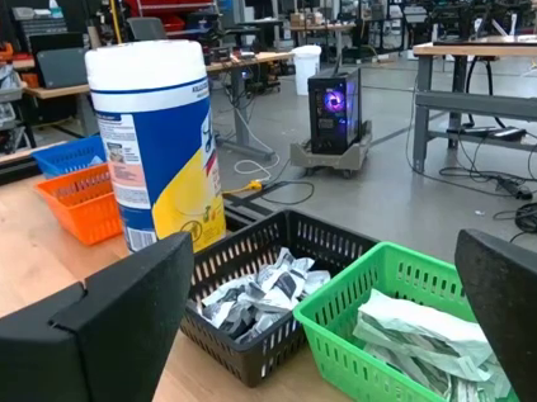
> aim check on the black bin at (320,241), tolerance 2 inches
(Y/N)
N
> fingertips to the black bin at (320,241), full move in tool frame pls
0.8 inches to the right, 5.3 inches down, 9.3 inches forward
